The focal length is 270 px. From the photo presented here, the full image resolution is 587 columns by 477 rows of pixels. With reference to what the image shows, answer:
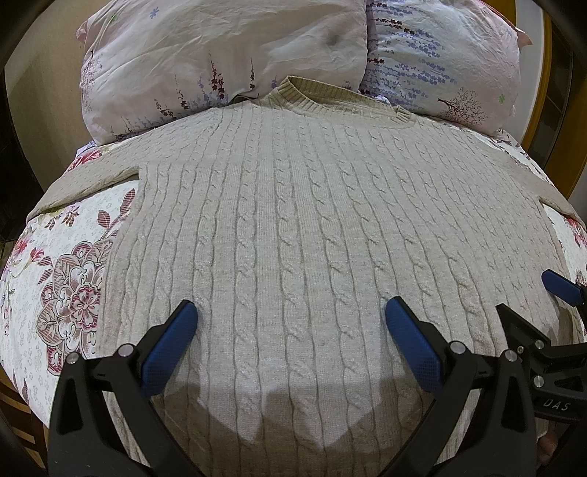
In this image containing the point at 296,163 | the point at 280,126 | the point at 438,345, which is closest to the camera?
the point at 438,345

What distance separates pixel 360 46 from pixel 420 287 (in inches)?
15.65

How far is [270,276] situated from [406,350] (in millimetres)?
73

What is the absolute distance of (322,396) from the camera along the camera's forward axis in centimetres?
9.1

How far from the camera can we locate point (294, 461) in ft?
0.240

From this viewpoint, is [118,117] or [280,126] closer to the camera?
[280,126]

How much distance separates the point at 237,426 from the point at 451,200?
0.209 meters

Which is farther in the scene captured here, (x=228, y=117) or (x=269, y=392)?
(x=228, y=117)

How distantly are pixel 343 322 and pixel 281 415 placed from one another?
0.051m

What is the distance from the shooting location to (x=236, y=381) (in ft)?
0.308

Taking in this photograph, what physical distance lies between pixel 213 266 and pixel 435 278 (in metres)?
0.122

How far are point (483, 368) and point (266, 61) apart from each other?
42.9cm

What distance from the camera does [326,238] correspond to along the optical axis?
0.143 metres

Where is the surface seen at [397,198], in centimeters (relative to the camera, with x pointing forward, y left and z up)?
(17.1, -7.1, 3.7)

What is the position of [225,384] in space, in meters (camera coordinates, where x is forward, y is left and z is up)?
(0.092, 0.031, -0.057)

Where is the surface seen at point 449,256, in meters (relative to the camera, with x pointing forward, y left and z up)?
(0.135, -0.092, -0.004)

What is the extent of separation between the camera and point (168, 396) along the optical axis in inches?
3.38

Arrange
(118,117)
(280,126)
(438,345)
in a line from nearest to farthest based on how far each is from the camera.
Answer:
(438,345), (280,126), (118,117)

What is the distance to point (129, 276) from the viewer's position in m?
0.120

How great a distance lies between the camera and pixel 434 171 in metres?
0.201

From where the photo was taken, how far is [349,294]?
121mm

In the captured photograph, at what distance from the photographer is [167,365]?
0.244 ft

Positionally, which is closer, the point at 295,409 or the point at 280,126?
the point at 295,409
